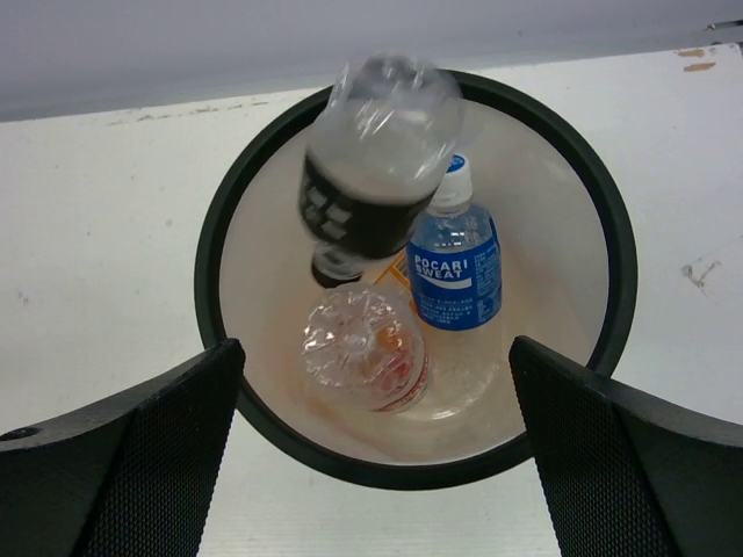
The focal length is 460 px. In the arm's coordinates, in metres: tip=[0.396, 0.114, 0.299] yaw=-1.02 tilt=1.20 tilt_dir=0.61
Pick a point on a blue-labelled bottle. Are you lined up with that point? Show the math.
Blue-labelled bottle: pixel (455, 246)
Where the gripper would land, going straight down: (424, 402)
Gap right in the picture ≈ 0.030 m
Gap up in the picture ≈ 0.079 m
Picture right, in the arm's axes = (cos(yaw), sin(yaw)) = (cos(-1.02), sin(-1.02)) = (0.523, -0.852)
Picture up, in the arm's axes = (-sin(yaw), cos(yaw)) = (0.852, 0.523)
Move = gap right × picture right + gap up × picture up = 0.030 × (0.523, -0.852) + 0.079 × (0.852, 0.523) = (0.083, 0.016) m
Target = tip + move = (0.396, 0.114) + (0.083, 0.016) = (0.479, 0.130) m
Distance to move = √(0.083² + 0.016²) = 0.085 m
Lined up (within 0.02 m)? 0.085 ≥ 0.02, so no
